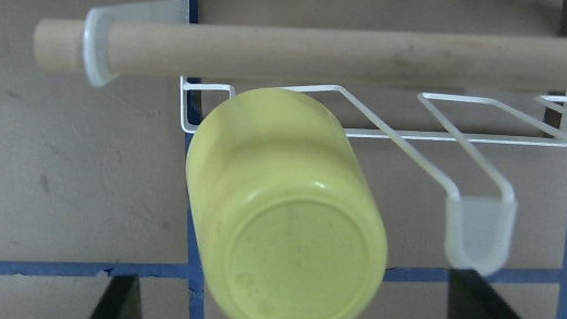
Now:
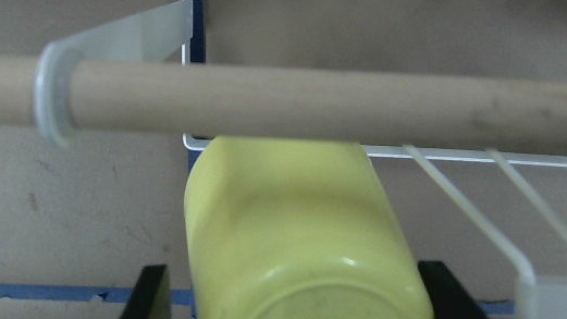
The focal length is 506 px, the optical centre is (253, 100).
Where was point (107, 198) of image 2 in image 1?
[112, 180]
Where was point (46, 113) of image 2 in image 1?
[90, 57]
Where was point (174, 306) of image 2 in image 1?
[173, 279]
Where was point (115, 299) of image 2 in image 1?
[119, 273]
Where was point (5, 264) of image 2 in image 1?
[19, 242]
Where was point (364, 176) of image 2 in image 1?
[329, 128]
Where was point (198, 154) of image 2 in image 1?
[194, 138]
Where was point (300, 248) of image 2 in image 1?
[278, 174]
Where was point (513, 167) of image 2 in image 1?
[473, 146]
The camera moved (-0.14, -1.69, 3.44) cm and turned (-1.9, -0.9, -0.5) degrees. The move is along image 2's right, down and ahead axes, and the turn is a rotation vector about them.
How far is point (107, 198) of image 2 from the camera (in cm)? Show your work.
Same point in image 1: (112, 180)
Lens distortion: small
With the camera's turn undone = (112, 180) rotated by (1.9, 0.9, 0.5) degrees = (121, 161)
Shift in y = 161 - 198 = -37 px
Pixels from centre = 161 - 100 = 61 px
Depth = (focal length × move down - pixels from centre × move ahead) / shift = (506 × (-1.69) - 61 × 3.44) / (-37) = (-855.14 - 209.84) / (-37) = -1064.98 / (-37) = 28.8 cm
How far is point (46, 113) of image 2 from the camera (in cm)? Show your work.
Same point in image 1: (90, 57)
Lens distortion: small
With the camera's turn undone = (90, 57) rotated by (1.9, 0.9, 0.5) degrees = (99, 39)
Shift in y = 39 - 113 = -74 px
Pixels from centre = 39 - 100 = -61 px
Depth = (focal length × move down - pixels from centre × move ahead) / shift = (506 × (-1.69) - (-61) × 3.44) / (-74) = (-855.14 - (-209.84)) / (-74) = -645.3 / (-74) = 8.7 cm
